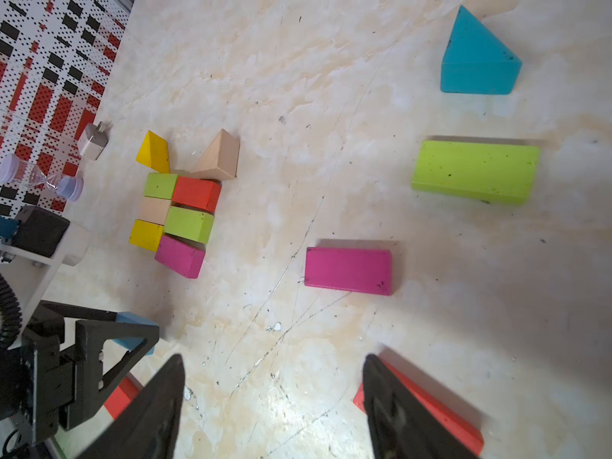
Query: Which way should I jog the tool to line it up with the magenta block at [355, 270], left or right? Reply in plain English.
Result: Right, judging by the image.
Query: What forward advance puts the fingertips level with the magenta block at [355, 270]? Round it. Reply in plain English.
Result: Something like 9 cm.
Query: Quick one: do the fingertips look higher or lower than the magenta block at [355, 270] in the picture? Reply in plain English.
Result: In the picture, the fingertips appear lower than the magenta block at [355, 270].
